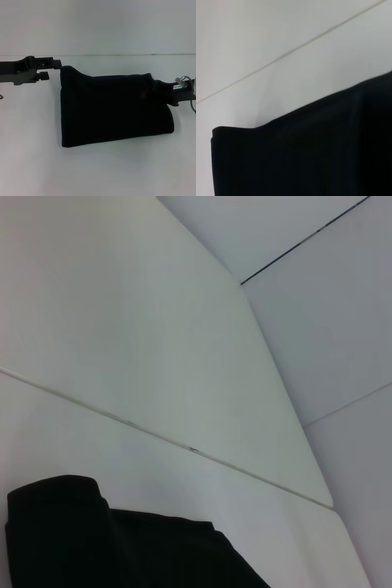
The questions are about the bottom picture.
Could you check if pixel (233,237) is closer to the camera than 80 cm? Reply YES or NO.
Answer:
NO
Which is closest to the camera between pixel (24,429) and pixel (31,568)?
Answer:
pixel (31,568)
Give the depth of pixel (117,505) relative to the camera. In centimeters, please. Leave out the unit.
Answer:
39.7
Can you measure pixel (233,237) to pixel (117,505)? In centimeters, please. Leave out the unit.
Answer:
80.5
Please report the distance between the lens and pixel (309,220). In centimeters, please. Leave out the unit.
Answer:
107.0
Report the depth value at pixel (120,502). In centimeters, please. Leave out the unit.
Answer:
40.2
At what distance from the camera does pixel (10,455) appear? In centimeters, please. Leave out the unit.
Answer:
33.1
